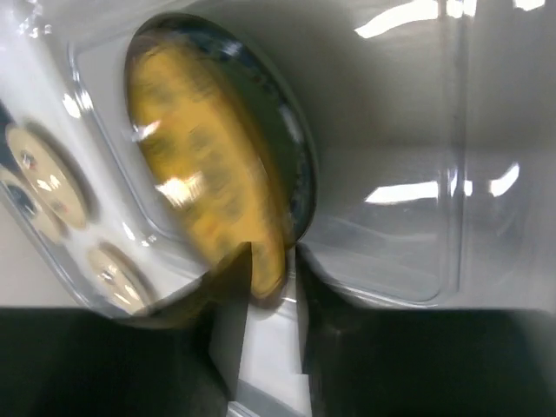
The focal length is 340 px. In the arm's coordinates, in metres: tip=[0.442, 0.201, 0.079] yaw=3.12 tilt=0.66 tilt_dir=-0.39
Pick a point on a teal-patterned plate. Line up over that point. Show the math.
Teal-patterned plate: at (300, 165)
Where the gripper would land: (341, 186)
Error right in the picture ≈ -0.012 m
Error up in the picture ≈ 0.020 m
Picture right, in the arm's axes = (cos(yaw), sin(yaw)) = (cos(3.12), sin(3.12)) = (-1.000, 0.022)
Picture up, in the arm's axes = (-sin(yaw), cos(yaw)) = (-0.022, -1.000)
Move = error right × picture right + error up × picture up = -0.012 × (-1.000, 0.022) + 0.020 × (-0.022, -1.000) = (0.012, -0.020) m
Target = tip + move = (0.442, 0.201) + (0.012, -0.020) = (0.454, 0.181) m
Distance to move = √(0.012² + (-0.020)²) = 0.023 m
Lined up before moving (within 0.02 m)? 0.023 ≥ 0.02, so no
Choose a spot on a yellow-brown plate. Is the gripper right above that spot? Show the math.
Yellow-brown plate: at (208, 173)
Where the gripper would land: (341, 186)
Error right in the picture ≈ -0.057 m
Error up in the picture ≈ 0.009 m
Picture right, in the arm's axes = (cos(yaw), sin(yaw)) = (cos(3.12), sin(3.12)) = (-1.000, 0.022)
Picture up, in the arm's axes = (-sin(yaw), cos(yaw)) = (-0.022, -1.000)
Move = error right × picture right + error up × picture up = -0.057 × (-1.000, 0.022) + 0.009 × (-0.022, -1.000) = (0.057, -0.010) m
Target = tip + move = (0.442, 0.201) + (0.057, -0.010) = (0.499, 0.191) m
Distance to move = √(0.057² + (-0.010)²) = 0.058 m
Lined up (within 0.02 m)? 0.058 ≥ 0.02, so no
